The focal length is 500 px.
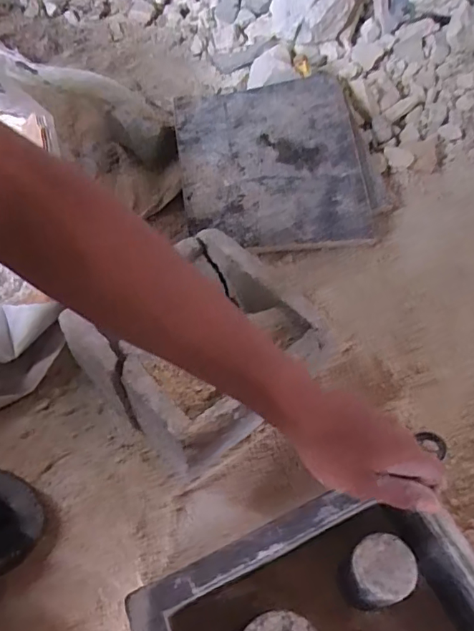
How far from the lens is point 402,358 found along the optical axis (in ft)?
1.94

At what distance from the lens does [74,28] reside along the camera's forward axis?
98.7cm

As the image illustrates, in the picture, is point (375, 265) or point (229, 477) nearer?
point (229, 477)

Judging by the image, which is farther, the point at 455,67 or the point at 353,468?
the point at 455,67

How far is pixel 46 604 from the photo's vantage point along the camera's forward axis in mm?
442

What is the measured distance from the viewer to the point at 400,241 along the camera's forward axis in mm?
694

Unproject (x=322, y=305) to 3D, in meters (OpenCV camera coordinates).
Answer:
(0.108, -0.013, 0.635)

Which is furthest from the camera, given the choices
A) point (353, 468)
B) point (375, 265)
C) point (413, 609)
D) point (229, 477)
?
point (375, 265)

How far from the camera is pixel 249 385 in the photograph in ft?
1.06

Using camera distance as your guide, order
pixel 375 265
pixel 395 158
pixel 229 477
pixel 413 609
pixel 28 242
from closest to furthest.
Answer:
pixel 28 242
pixel 413 609
pixel 229 477
pixel 375 265
pixel 395 158

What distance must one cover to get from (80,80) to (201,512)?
2.431ft

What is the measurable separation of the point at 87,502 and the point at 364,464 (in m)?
0.28

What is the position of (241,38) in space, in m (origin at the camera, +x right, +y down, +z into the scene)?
(0.008, -0.501, 0.907)

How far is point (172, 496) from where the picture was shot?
19.32 inches

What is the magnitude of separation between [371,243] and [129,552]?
1.566ft

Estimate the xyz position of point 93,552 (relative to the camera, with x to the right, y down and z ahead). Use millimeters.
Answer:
(-133, 220, 466)

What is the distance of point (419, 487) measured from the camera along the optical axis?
379 mm

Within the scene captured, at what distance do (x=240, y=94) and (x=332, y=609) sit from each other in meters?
0.66

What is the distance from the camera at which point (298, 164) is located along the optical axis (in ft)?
2.29

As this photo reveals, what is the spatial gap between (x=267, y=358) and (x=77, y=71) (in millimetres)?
783

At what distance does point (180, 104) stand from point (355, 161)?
0.27 meters

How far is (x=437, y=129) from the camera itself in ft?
2.63

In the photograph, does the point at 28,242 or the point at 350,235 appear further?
the point at 350,235
